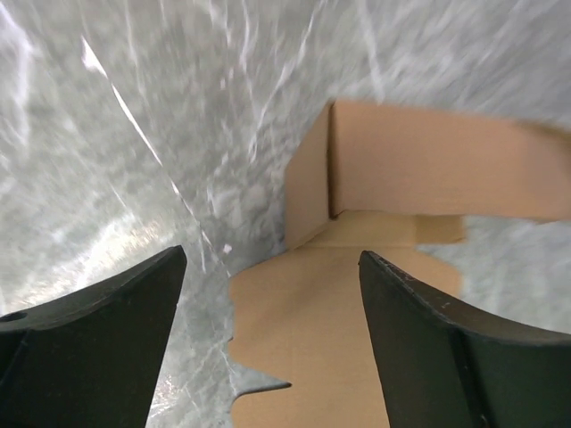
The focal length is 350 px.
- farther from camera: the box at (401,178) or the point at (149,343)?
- The box at (401,178) is more distant.
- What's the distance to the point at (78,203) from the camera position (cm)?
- 23.4 cm or so.
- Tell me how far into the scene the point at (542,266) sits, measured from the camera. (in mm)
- I'd estimate 313 mm.
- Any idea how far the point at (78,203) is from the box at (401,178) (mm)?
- Best guess: 206 mm.
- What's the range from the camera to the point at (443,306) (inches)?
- That's 3.4 in.
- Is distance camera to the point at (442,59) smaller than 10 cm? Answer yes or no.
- no
